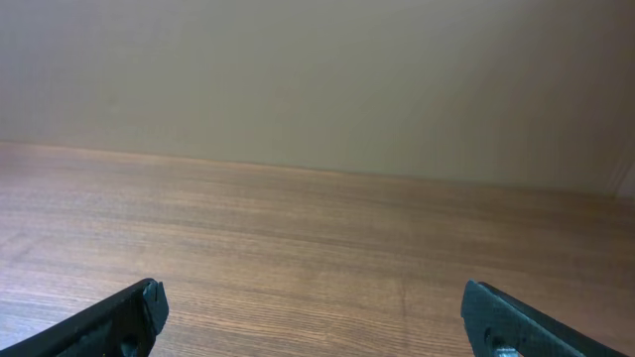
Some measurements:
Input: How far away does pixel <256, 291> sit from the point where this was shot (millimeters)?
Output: 343 mm
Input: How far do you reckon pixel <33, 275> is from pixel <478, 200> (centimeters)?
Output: 62.6 cm
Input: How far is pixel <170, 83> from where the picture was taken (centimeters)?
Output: 58.9 cm
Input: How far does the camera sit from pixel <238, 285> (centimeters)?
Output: 34.9 cm
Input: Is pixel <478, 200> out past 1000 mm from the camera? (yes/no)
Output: no
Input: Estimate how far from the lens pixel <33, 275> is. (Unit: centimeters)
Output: 34.5 cm
